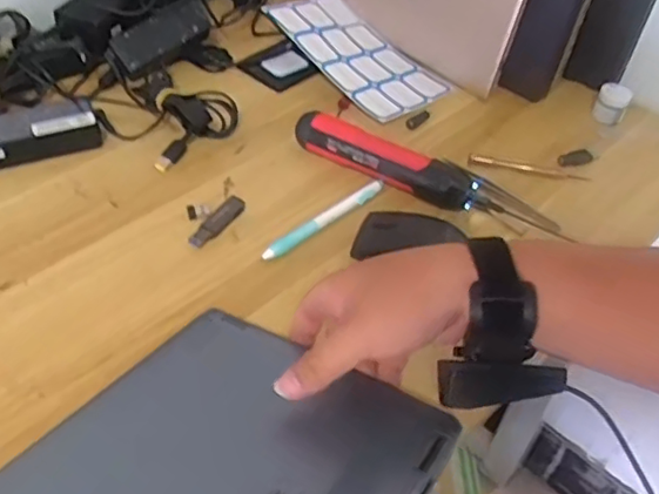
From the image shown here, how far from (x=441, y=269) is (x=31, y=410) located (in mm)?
270

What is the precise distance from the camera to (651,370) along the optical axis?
15.10 inches

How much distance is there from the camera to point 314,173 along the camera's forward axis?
0.62m

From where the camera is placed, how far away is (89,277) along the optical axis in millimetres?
519

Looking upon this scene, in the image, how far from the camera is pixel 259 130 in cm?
65.7

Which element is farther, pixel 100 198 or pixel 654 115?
pixel 654 115

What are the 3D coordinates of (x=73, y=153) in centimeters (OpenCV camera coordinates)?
(-22.9, -8.4, 61.2)

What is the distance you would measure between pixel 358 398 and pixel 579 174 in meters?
0.33

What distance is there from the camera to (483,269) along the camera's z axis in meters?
0.38

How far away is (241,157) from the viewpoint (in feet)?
2.07

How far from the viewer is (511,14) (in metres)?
0.68

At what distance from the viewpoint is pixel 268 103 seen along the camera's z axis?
2.229 feet

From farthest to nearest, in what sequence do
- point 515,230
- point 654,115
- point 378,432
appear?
1. point 654,115
2. point 515,230
3. point 378,432

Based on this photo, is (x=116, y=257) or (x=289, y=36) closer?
(x=116, y=257)

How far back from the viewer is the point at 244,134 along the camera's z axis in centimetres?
65.1

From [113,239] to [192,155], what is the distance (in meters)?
0.11

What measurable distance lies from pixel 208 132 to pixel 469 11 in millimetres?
298

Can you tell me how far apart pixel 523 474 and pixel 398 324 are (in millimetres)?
856

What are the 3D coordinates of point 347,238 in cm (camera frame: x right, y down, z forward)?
(1.4, -0.7, 55.1)

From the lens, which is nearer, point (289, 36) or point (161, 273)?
point (161, 273)

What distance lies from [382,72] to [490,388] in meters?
0.42

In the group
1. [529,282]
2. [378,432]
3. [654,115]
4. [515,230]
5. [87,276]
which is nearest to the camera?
[529,282]

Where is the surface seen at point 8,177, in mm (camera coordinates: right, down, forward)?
(-273, -59, 585)
